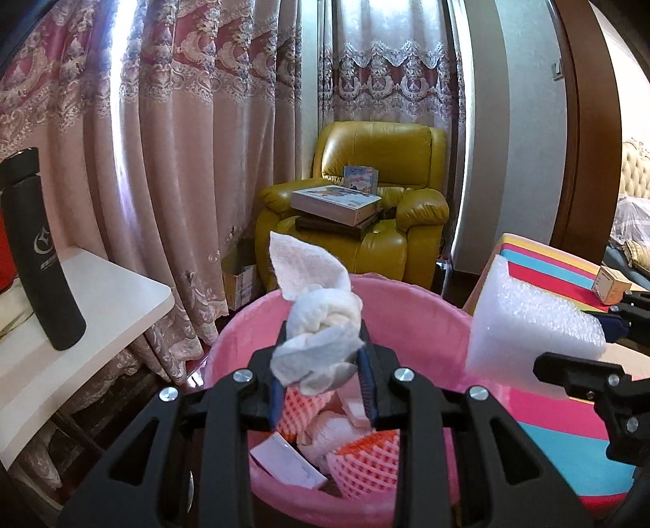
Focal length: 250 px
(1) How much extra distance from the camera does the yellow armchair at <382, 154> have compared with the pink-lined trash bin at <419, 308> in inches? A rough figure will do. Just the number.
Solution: 44
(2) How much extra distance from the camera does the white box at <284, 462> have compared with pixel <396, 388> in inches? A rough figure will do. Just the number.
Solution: 4
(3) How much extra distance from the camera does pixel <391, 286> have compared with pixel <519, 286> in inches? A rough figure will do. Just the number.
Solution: 6
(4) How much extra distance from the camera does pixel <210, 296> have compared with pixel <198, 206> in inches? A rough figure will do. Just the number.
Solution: 6
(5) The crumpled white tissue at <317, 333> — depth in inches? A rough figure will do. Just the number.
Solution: 4
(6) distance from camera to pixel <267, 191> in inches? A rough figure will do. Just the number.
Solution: 46
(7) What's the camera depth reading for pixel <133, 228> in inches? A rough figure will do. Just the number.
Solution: 24
